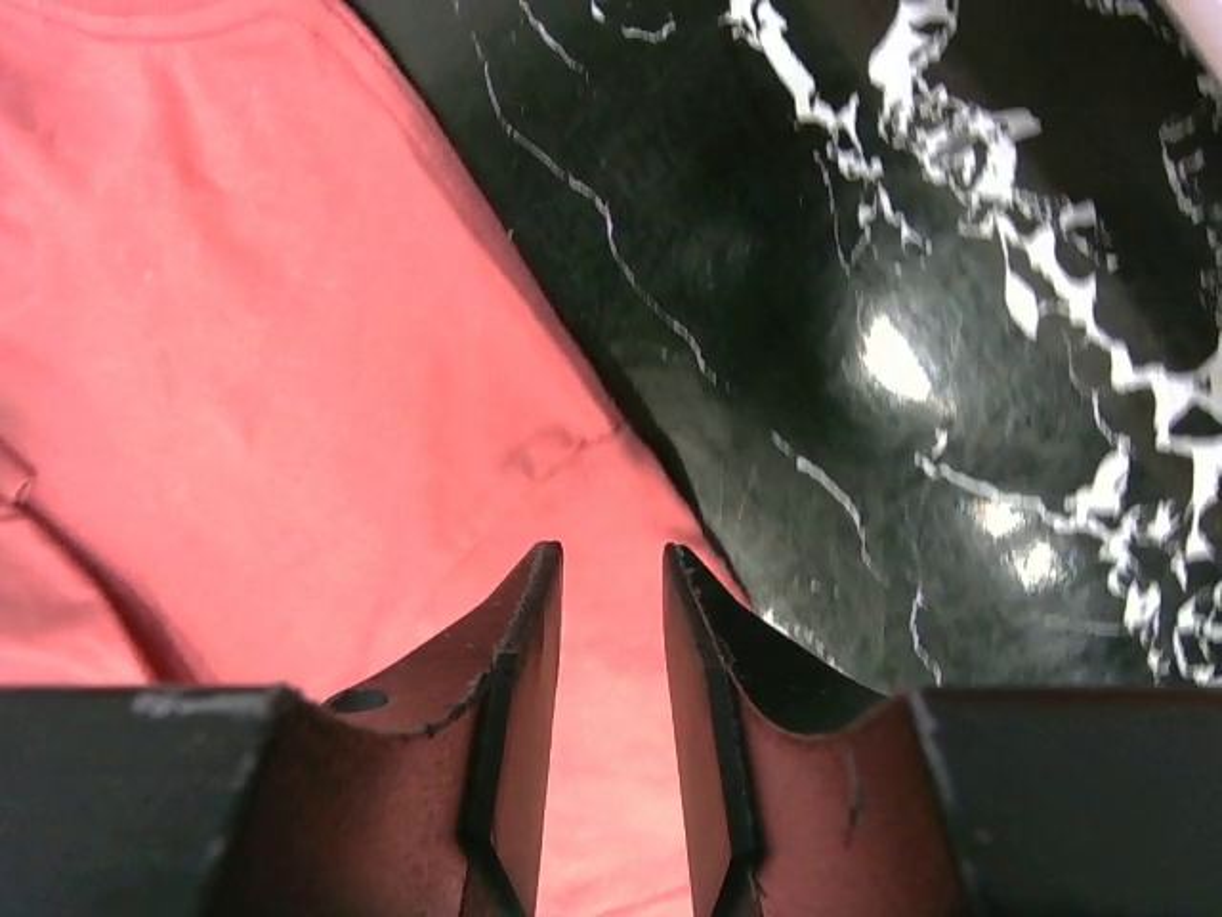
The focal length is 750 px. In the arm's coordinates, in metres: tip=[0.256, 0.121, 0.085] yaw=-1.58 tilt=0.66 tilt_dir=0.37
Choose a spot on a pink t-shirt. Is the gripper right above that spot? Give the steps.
Pink t-shirt: at (298, 402)
Going straight down, the gripper lands at: (684, 467)
Gap right in the image ≈ -0.125 m
Gap up in the image ≈ 0.016 m
Image right, in the arm's axes = (cos(yaw), sin(yaw)) = (cos(-1.58), sin(-1.58)) = (-0.009, -1.000)
Image up, in the arm's axes = (-sin(yaw), cos(yaw)) = (1.000, -0.009)
Move = gap right × image right + gap up × image up = -0.125 × (-0.009, -1.000) + 0.016 × (1.000, -0.009) = (0.017, 0.125) m
Goal = tip + move = (0.256, 0.121) + (0.017, 0.125) = (0.273, 0.246) m
Length of the move = √(0.017² + 0.125²) = 0.126 m
Lined up (within 0.02 m)? 0.126 ≥ 0.02, so no
